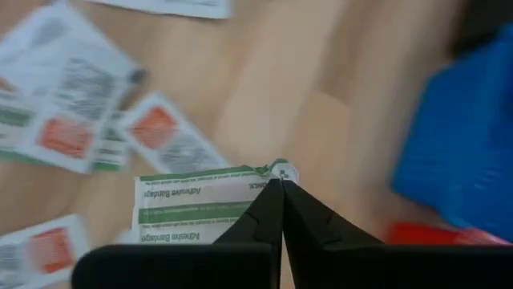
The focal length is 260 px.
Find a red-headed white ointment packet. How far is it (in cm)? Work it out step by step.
Position in the image: (157, 131)
Endpoints: (134, 107), (197, 170)
Size in pixels = √((197 - 134)² + (170 - 107)²) = 89 px
Physical size ≈ 5.1 cm
Depth = focal length · physical size / size in pixels = 260 · 5.1 / 89 = 14.9 cm
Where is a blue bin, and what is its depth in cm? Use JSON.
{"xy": [453, 176], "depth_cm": 13.2}
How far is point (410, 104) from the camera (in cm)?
19.4
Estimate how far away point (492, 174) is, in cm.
19.8
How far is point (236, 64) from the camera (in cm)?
16.2
